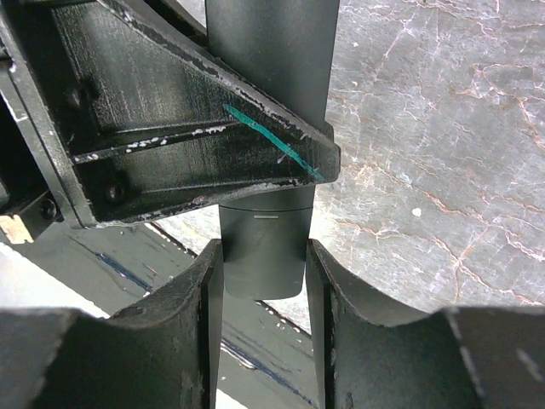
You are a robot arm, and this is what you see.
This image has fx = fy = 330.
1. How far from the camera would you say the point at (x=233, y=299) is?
The depth is 31.5 cm.
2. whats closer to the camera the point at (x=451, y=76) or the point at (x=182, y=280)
The closer one is the point at (x=182, y=280).
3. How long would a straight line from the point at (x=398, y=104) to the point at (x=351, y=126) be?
Estimated: 3.7 cm.
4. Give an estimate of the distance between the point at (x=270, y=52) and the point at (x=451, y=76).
Just about 19.3 cm.
